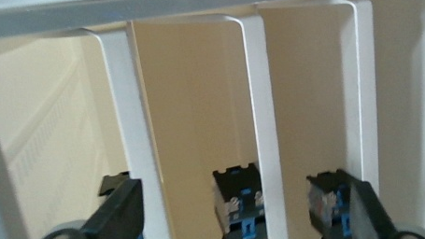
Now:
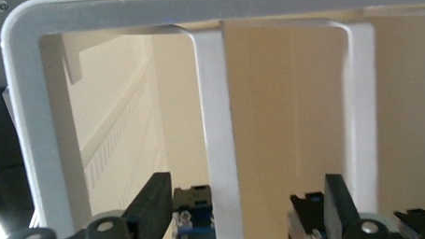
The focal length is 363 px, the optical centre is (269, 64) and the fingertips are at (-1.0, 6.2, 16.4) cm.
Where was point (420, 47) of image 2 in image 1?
[316, 32]
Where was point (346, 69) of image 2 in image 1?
[244, 57]
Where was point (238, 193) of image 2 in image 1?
[156, 172]
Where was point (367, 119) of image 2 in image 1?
[264, 99]
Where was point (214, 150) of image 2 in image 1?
[130, 137]
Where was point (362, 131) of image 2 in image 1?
[261, 108]
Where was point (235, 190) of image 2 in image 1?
[153, 170]
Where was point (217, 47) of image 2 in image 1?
[122, 45]
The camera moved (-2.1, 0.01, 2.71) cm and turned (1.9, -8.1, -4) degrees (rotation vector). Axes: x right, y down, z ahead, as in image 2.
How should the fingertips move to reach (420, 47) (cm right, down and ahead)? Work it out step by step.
In image 1: (316, 32)
Lens distortion: small
Corrected for the turn = (316, 32) rotated by (-1.9, 8.1, 4) degrees = (371, 49)
Disparity in x = 371 − 420 = -49 px
Pixels from centre = 371 − 269 = 102 px
Depth = (focal length × move right − pixels from centre × move ahead) ÷ disparity = (363 × (-2.1) − 102 × 2.71) ÷ (-49) = (-762.3 − 276.42) ÷ (-49) = -1038.72 ÷ (-49) = 21.2 cm
Right of the camera = (x − centre x) × depth ÷ focal length = (420 − 269) × 21.2 ÷ 363 = 8.8 cm
Down from the camera = (y − centre y) × depth ÷ focal length = (47 − 64) × 21.2 ÷ 363 = -1.0 cm
From the fingertips = (right, down, depth) − fingertips = (8.8, -1.0, 21.2) − (-1.0, 6.2, 16.4) = (9.8, -7.2, 4.8) cm
Between the fingers? no
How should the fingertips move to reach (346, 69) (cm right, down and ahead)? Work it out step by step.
In image 1: (244, 57)
Lens distortion: small
Corrected for the turn = (244, 57) rotated by (-1.9, 8.1, 4) degrees = (295, 69)
Disparity in x = 295 − 346 = -51 px
Pixels from centre = 295 − 269 = 26 px
Depth = (focal length × move right − pixels from centre × move ahead) ÷ disparity = (363 × (-2.1) − 26 × 2.71) ÷ (-51) = (-762.3 − 70.46) ÷ (-51) = -832.76 ÷ (-51) = 16.3 cm
Right of the camera = (x − centre x) × depth ÷ focal length = (346 − 269) × 16.3 ÷ 363 = 3.5 cm
Down from the camera = (y − centre y) × depth ÷ focal length = (69 − 64) × 16.3 ÷ 363 = 0.2 cm
From the fingertips = (right, down, depth) − fingertips = (3.5, 0.2, 16.3) − (-1.0, 6.2, 16.4) = (4.5, -6.0, -0.1) cm
Between the fingers? no
